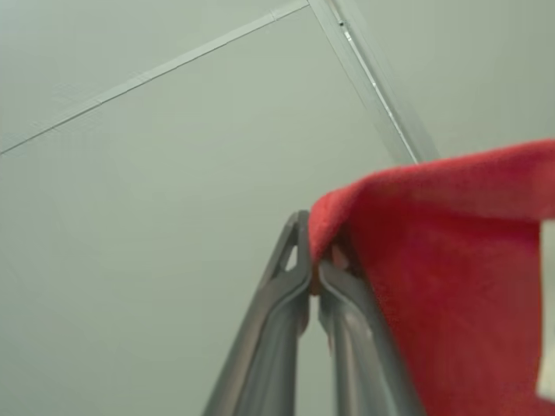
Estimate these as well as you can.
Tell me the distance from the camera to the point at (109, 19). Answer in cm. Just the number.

57.8

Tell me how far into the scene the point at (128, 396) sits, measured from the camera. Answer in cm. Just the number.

51.9

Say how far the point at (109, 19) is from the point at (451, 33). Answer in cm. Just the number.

52.5

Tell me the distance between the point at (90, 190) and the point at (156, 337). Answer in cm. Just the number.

22.3

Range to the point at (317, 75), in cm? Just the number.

57.6

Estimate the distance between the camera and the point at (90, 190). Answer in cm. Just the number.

54.9

